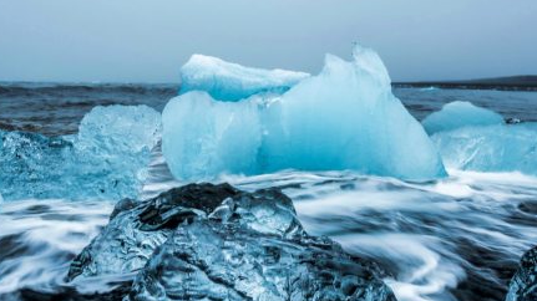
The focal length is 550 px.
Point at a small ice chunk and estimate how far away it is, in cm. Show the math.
Location: (303, 128)
Edges: (163, 136), (418, 123)
Apparent size = sqrt((418 - 163)^2 + (136 - 123)^2) = 255 px
Physical size ≈ 164.9 cm
Distance from the camera = focal length * physical size / apparent size = 550 * 164.9 / 255 = 355.7 cm
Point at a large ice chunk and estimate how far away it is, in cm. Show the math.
Location: (232, 274)
Edges: (82, 255), (393, 296)
Apparent size = sqrt((393 - 82)^2 + (296 - 255)^2) = 314 px
Physical size ≈ 88.1 cm
Distance from the camera = focal length * physical size / apparent size = 550 * 88.1 / 314 = 154.3 cm
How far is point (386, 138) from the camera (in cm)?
355.7
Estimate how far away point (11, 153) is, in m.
3.24
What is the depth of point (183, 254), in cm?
158.1
